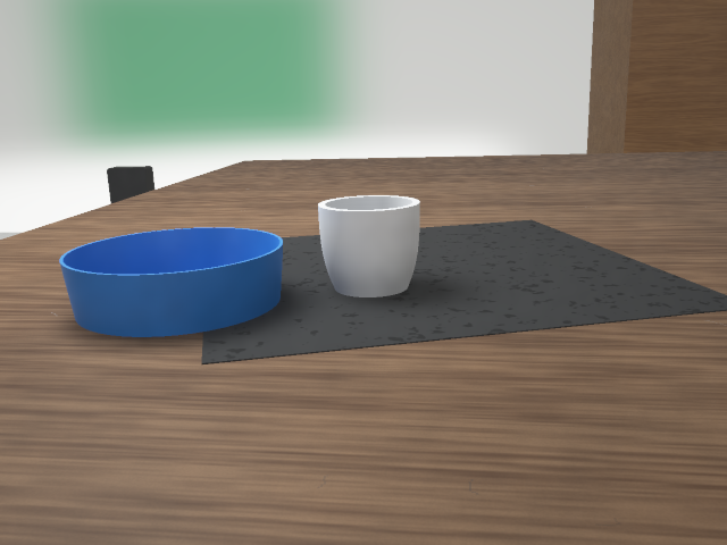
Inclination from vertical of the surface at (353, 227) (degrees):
1
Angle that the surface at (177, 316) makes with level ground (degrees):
83
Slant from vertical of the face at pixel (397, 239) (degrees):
3
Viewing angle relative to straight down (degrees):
75
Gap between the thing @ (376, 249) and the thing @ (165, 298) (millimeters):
22
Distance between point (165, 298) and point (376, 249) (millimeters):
115
